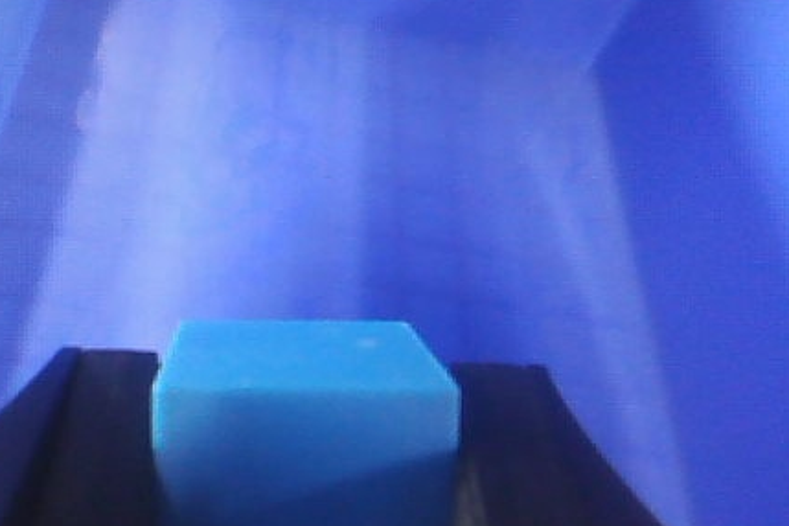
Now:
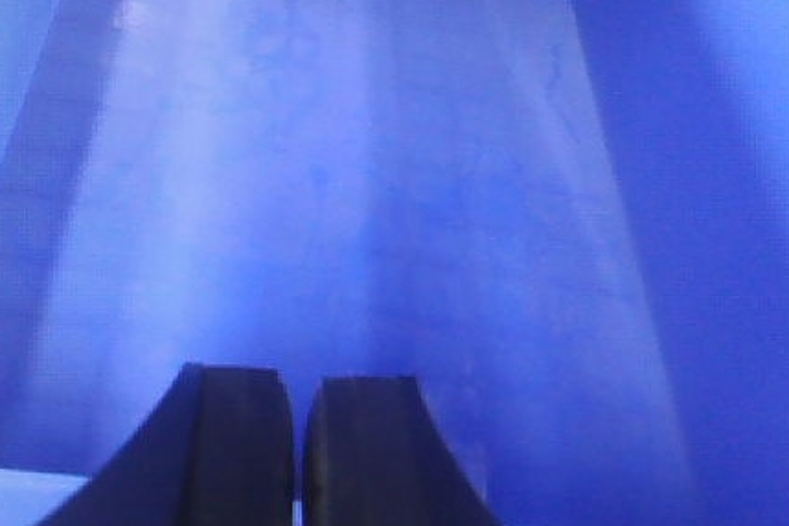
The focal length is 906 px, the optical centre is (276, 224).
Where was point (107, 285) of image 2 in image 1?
hidden
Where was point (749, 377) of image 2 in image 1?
out of view
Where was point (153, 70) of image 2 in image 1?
[120, 168]
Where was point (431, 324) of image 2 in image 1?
hidden
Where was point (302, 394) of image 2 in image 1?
out of view
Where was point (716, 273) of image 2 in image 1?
[758, 444]
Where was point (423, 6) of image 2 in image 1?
[429, 78]
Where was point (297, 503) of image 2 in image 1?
on the gripper
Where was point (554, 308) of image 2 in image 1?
hidden
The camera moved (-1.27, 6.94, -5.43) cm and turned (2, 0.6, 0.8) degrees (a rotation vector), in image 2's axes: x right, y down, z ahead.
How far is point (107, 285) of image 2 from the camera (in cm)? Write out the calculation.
In image 1: hidden, so can't triangulate
Depth ~ 37.7 cm
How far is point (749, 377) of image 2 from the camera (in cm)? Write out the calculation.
In image 1: out of view, so can't triangulate
Depth ~ 35.5 cm
